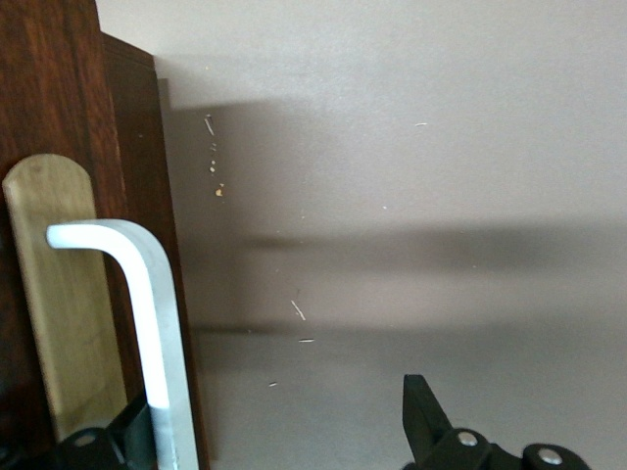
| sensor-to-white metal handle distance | 0.113 meters |
